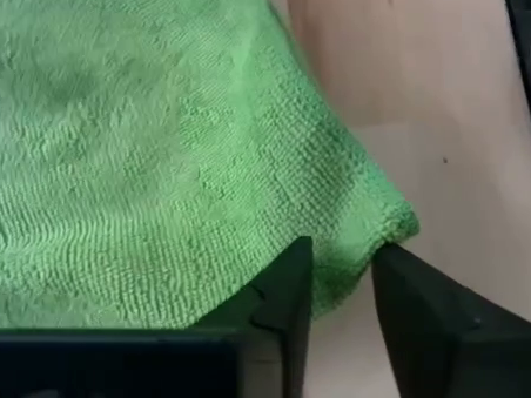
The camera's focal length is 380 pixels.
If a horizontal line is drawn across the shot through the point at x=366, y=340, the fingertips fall above it.
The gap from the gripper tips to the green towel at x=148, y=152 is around 8 cm.
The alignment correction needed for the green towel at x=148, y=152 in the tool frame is 7 cm left and 2 cm up.
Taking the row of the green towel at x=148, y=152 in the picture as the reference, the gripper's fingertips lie below it.
